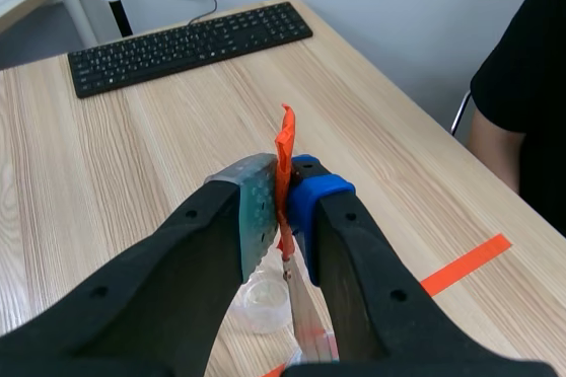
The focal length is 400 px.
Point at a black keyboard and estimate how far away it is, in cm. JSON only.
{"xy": [134, 61], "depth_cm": 67.9}
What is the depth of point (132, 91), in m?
0.649
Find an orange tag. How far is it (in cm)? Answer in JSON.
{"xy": [282, 219], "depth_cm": 13.0}
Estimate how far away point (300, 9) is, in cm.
83.0
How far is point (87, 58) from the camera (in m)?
0.679
